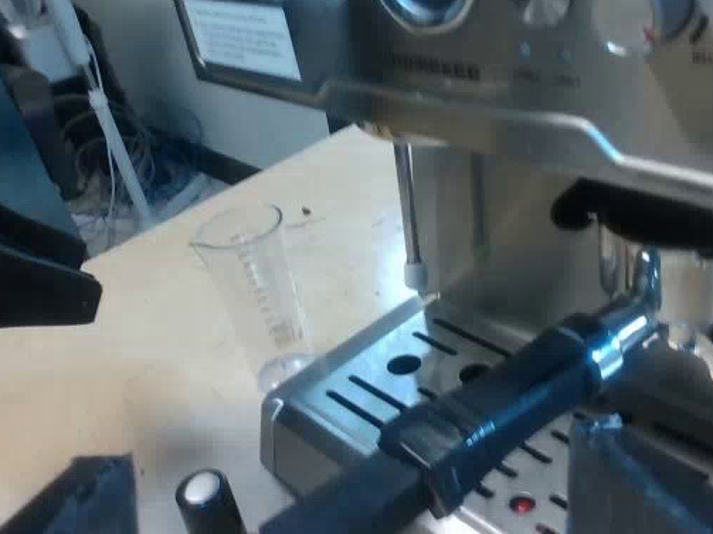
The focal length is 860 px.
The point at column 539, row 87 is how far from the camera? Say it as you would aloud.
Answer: Nine inches
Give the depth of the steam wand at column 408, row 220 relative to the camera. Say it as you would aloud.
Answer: Eighteen inches
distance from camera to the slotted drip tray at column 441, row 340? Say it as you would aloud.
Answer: Nineteen inches
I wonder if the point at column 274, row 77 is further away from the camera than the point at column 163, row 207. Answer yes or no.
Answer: No
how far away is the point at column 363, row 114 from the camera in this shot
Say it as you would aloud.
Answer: Twelve inches
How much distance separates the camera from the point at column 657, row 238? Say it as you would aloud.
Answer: Eleven inches
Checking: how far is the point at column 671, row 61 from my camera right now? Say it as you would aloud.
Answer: Eight inches
